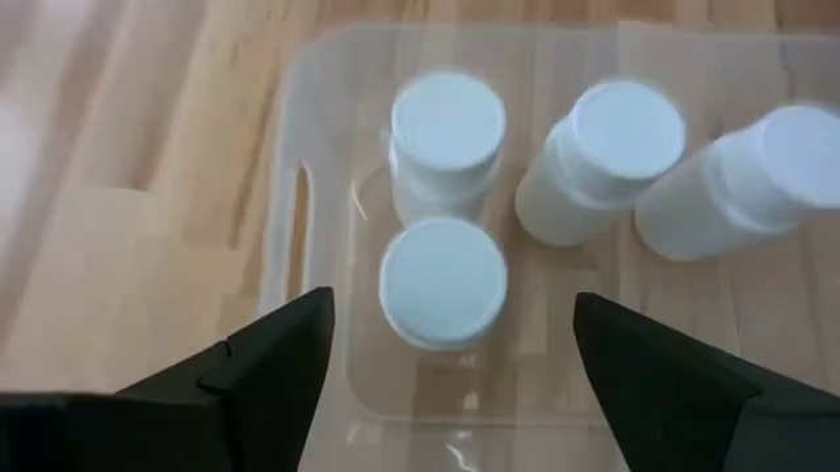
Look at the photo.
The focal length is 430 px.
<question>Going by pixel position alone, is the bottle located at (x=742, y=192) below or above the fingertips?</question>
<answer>above</answer>
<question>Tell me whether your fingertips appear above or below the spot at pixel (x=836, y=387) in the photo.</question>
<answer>above</answer>
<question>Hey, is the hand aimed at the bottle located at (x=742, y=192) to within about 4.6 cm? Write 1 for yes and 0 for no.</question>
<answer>0</answer>
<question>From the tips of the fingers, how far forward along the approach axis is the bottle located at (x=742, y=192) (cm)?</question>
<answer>4.5</answer>
